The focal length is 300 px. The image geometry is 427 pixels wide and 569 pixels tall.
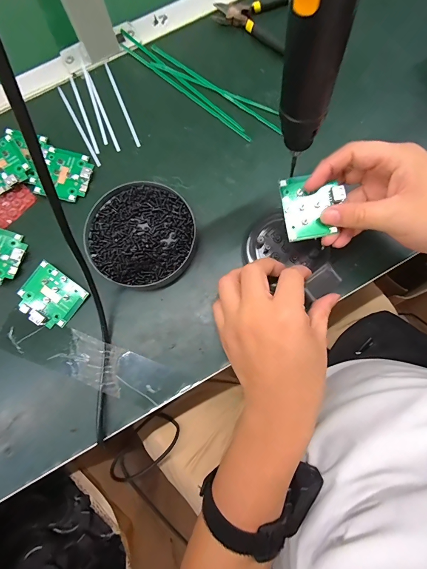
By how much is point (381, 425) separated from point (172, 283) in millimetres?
249

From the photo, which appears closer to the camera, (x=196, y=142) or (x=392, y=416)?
(x=392, y=416)

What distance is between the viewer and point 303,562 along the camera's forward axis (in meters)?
0.276

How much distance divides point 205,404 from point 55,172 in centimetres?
36.9

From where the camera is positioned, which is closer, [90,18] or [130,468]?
[90,18]

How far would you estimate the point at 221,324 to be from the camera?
272mm

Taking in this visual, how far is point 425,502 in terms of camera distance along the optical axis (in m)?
0.206

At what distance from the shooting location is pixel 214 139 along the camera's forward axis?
0.355 meters

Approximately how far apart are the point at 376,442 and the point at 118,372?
0.837ft

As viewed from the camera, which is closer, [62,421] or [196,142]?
[62,421]

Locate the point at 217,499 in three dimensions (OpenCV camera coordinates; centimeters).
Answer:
(0.4, 18.9, 26.4)

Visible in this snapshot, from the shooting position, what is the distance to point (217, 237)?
12.94 inches

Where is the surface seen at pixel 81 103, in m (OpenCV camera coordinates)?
(-0.162, -0.221, 0.367)

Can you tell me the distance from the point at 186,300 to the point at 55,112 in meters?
0.286

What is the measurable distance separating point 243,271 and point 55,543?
34.38 inches

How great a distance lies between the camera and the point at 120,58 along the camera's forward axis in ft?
1.251

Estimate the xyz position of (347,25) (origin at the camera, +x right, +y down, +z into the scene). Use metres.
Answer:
(0.070, -0.135, 0.156)

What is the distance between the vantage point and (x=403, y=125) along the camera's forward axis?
0.366 m

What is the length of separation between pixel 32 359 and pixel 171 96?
13.38 inches

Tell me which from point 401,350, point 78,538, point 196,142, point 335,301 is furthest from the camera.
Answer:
point 78,538

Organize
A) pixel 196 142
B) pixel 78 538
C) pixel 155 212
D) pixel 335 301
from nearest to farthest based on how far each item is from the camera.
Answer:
1. pixel 335 301
2. pixel 155 212
3. pixel 196 142
4. pixel 78 538

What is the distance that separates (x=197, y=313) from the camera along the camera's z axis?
1.013ft

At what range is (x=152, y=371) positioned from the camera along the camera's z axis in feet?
0.982
